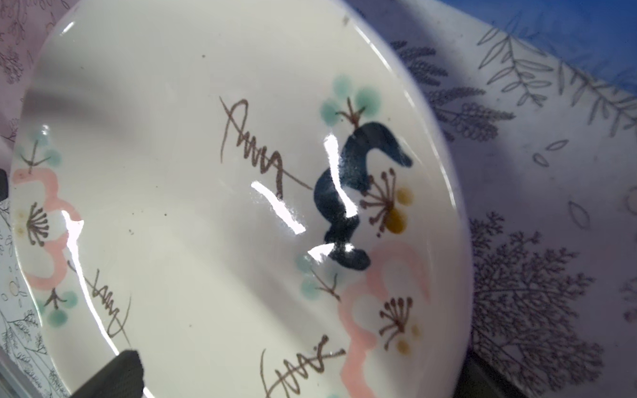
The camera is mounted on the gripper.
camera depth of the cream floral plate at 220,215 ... 0.13 m
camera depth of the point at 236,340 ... 0.13 m
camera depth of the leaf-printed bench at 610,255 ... 0.10 m
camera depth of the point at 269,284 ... 0.13 m
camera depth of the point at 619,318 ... 0.10 m
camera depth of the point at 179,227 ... 0.13 m
